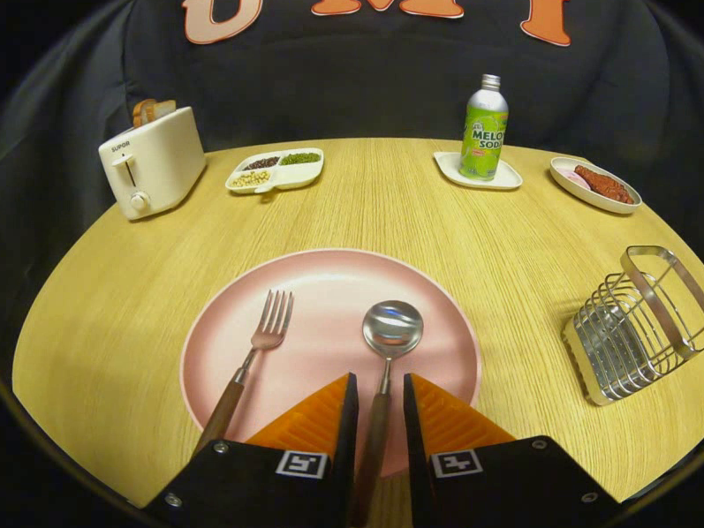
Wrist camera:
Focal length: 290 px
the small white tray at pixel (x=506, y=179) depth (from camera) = 0.402 m
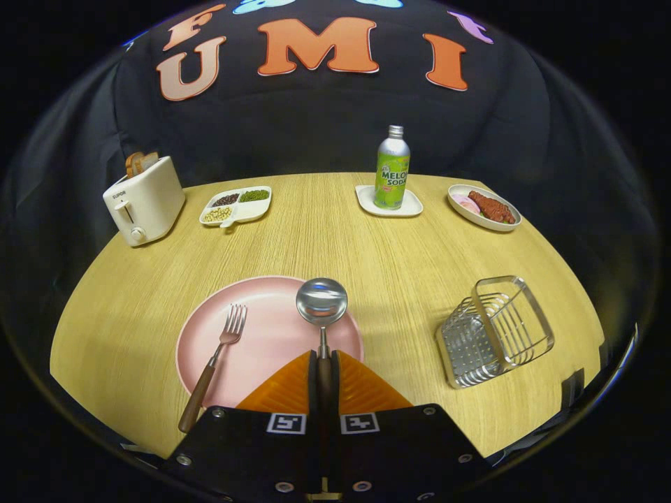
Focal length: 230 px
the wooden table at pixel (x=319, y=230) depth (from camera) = 0.404 m
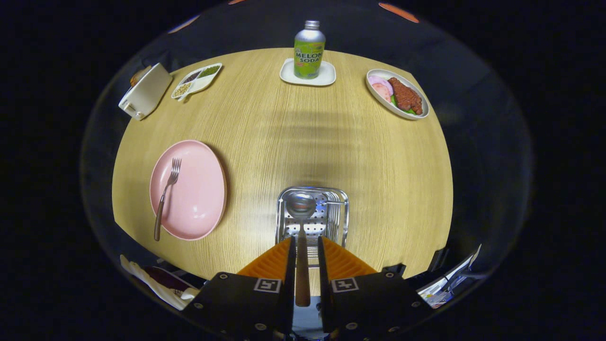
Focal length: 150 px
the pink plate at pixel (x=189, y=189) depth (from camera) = 0.230 m
